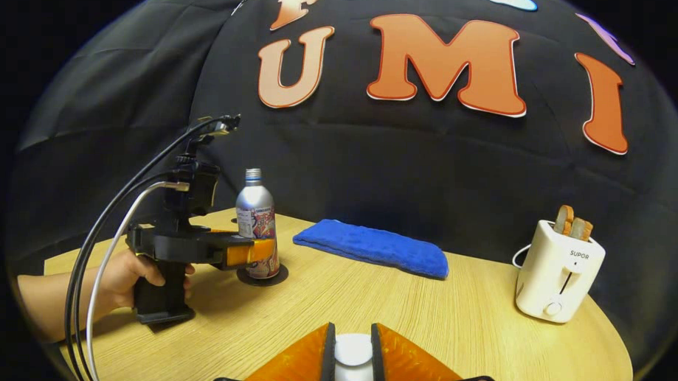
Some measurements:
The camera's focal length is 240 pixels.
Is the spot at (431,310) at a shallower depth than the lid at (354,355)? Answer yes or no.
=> no
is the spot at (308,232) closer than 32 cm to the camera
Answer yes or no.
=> no
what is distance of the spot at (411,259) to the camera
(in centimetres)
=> 43.3 cm
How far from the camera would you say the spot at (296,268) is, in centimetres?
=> 40.9 cm
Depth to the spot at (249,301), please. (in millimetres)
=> 288 mm
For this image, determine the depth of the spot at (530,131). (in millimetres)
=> 344 mm
